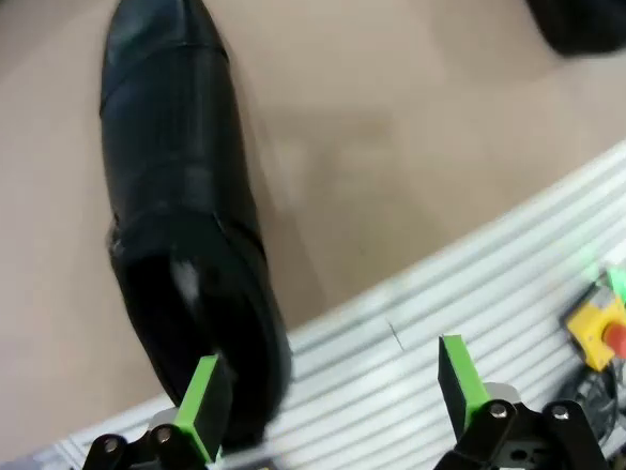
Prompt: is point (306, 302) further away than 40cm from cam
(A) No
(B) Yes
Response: A

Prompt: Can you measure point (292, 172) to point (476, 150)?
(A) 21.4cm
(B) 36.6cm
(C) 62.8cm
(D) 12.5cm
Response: D

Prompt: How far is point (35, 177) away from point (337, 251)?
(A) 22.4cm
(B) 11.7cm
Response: A

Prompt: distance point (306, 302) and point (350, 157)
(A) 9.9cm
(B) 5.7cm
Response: A

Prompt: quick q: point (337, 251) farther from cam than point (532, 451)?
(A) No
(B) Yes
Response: B

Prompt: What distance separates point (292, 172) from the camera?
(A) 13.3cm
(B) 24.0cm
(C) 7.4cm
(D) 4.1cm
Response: B

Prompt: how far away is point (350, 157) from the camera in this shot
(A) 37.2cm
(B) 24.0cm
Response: B

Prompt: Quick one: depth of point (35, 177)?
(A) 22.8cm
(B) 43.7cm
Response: A

